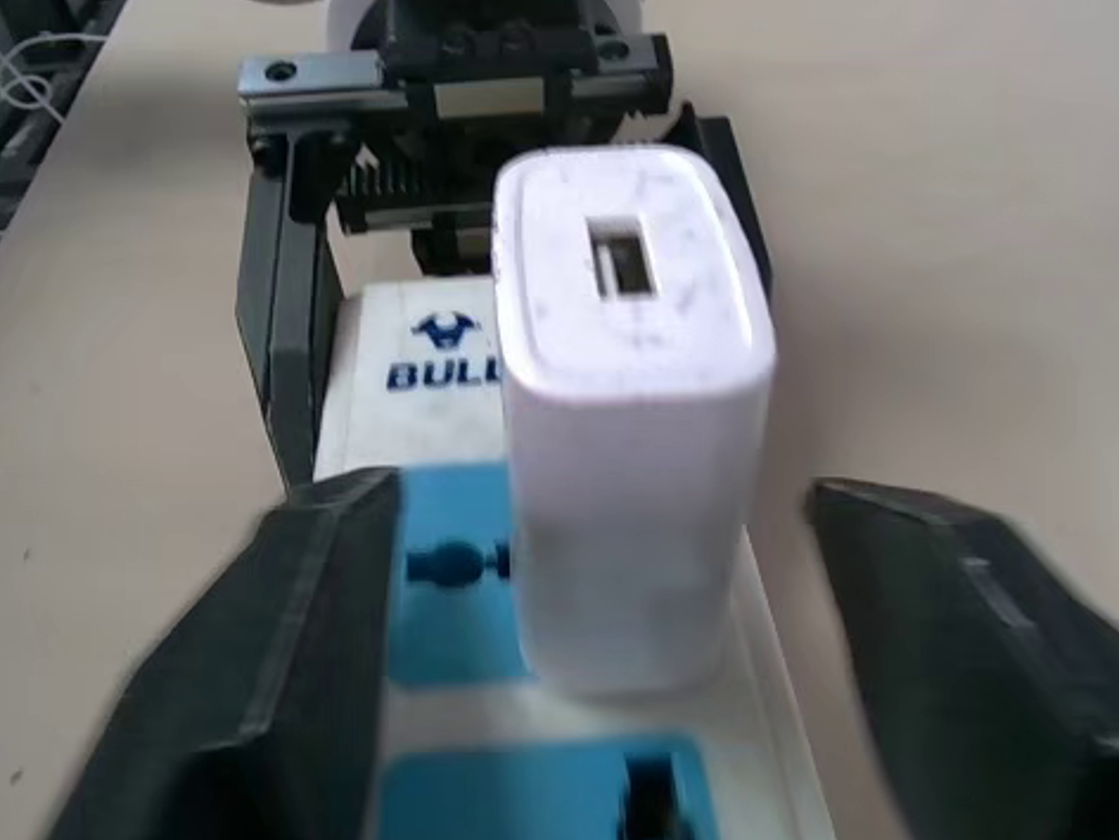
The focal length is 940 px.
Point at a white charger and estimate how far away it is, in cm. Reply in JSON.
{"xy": [627, 433], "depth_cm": 8.2}
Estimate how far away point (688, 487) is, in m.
0.086
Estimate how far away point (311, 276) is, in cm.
14.6
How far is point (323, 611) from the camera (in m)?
0.074
